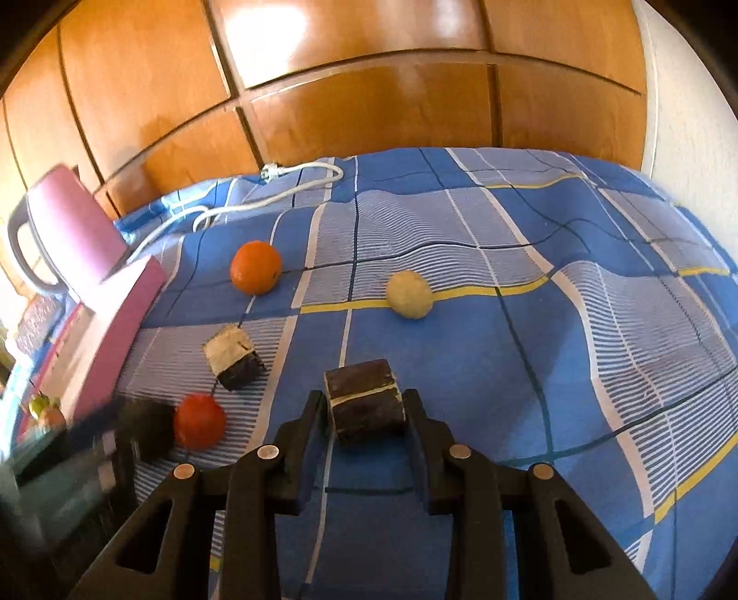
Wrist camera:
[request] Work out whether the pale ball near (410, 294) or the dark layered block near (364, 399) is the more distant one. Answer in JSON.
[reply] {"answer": "pale ball"}
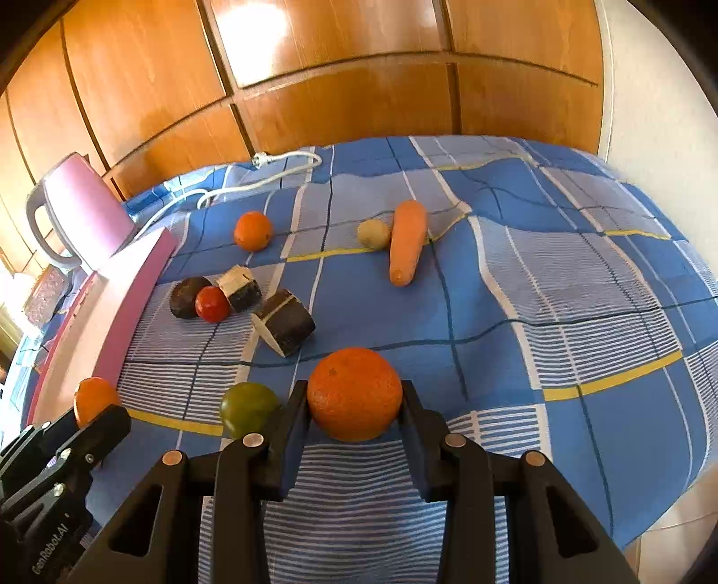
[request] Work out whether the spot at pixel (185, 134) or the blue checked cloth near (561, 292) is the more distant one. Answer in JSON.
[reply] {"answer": "spot at pixel (185, 134)"}
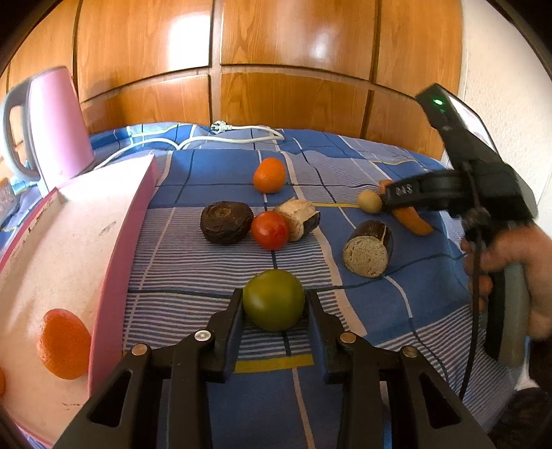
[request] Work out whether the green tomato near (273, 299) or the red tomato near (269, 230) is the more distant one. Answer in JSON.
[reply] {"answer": "red tomato"}
